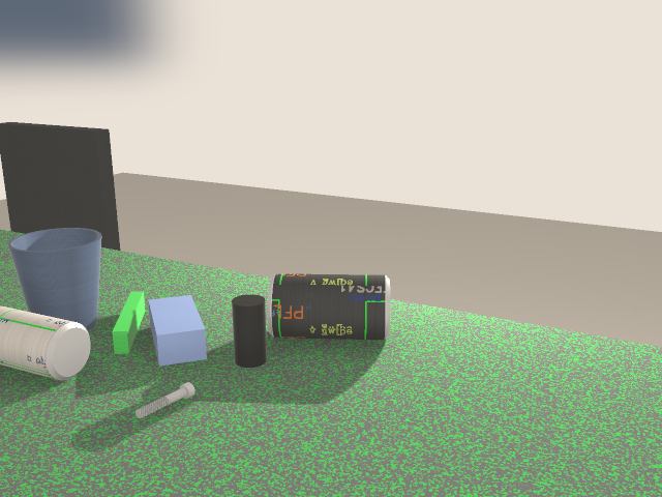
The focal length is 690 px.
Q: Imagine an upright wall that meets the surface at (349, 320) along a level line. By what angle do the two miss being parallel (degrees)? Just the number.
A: 3
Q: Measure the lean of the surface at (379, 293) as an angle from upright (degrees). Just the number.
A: 46
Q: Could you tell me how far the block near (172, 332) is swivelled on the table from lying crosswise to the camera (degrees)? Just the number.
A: 71
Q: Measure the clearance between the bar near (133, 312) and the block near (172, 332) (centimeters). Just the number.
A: 1.2
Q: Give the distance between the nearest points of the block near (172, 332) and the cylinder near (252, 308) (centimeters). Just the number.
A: 2.7
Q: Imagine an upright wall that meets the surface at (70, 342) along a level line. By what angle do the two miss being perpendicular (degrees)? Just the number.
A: 90
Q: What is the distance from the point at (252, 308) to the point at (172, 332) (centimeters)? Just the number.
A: 8.3
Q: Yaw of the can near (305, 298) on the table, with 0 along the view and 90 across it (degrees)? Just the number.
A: 87
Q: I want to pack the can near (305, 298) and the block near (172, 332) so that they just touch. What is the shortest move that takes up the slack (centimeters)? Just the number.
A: 6.3
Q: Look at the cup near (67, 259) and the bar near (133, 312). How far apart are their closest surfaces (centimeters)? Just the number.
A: 3.0
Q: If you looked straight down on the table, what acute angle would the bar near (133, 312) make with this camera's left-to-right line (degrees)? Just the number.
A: 83
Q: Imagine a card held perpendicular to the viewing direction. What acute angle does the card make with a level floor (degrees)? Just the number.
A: 73
